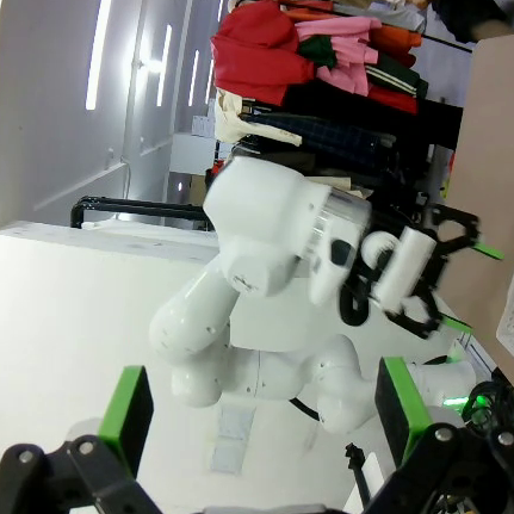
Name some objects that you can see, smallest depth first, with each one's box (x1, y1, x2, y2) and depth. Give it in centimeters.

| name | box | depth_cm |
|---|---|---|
| pink garment | [296, 17, 382, 95] | 164.9 |
| red garment | [211, 1, 315, 106] | 169.5 |
| orange garment | [369, 25, 422, 67] | 170.8 |
| red garment | [367, 83, 417, 114] | 174.8 |
| black garment | [280, 80, 463, 156] | 188.3 |
| white garment | [215, 88, 302, 147] | 194.8 |

